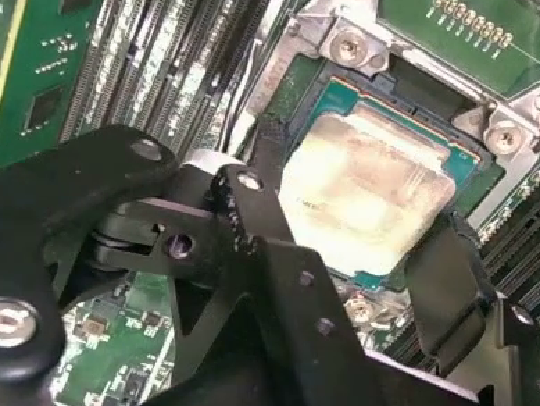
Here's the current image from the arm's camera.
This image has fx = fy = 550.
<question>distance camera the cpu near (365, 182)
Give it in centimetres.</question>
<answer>14.4 cm</answer>
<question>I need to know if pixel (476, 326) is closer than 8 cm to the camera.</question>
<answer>No</answer>
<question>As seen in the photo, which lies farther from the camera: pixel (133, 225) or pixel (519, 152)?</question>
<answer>Pixel (519, 152)</answer>
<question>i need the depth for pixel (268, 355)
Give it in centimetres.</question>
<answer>7.6 cm</answer>
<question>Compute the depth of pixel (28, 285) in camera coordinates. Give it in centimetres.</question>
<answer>6.7 cm</answer>
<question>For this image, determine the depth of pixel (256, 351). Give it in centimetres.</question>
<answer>7.8 cm</answer>
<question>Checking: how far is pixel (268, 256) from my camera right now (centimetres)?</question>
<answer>8.9 cm</answer>
